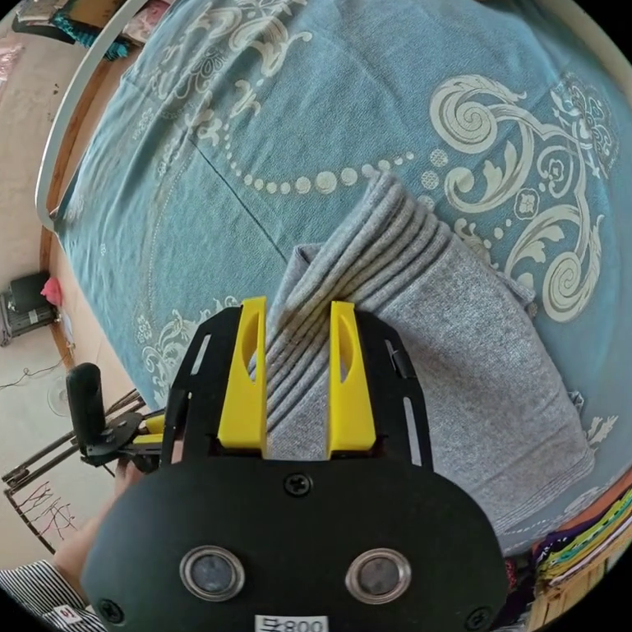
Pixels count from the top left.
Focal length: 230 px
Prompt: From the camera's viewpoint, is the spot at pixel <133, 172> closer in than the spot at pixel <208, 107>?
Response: No.

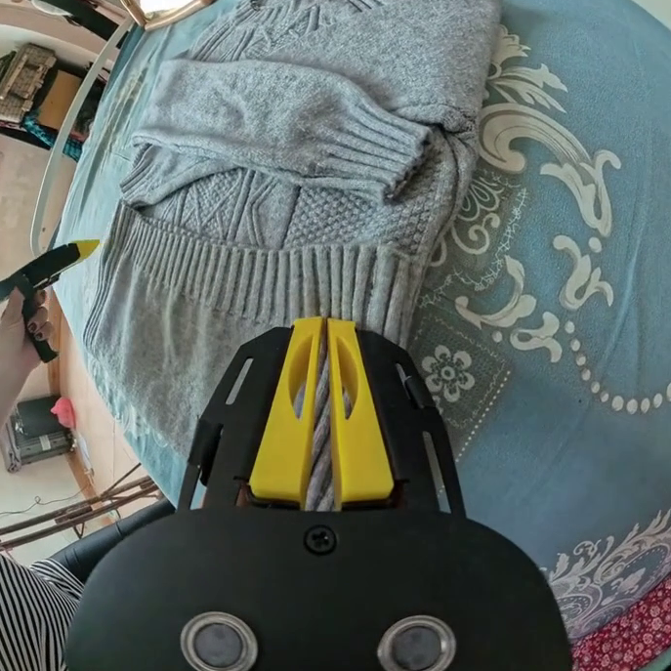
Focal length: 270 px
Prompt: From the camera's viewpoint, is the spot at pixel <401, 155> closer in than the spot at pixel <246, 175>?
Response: Yes.

